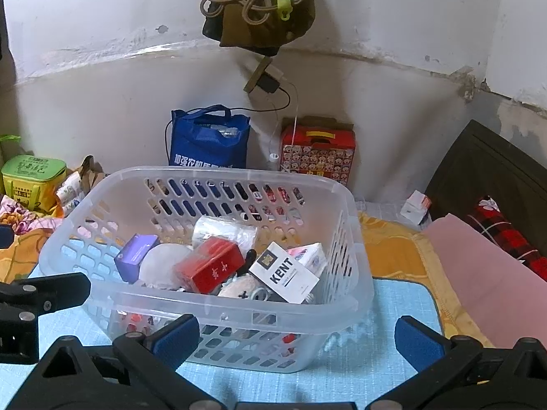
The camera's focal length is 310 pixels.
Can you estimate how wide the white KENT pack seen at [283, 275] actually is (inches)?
1.4 in
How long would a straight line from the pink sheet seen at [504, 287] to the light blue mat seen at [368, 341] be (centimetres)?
52.3 cm
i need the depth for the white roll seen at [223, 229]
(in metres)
0.315 m
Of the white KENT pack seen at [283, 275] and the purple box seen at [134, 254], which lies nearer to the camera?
The white KENT pack
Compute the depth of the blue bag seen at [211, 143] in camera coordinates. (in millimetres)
831 mm
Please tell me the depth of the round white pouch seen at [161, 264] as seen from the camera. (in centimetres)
28.7 cm
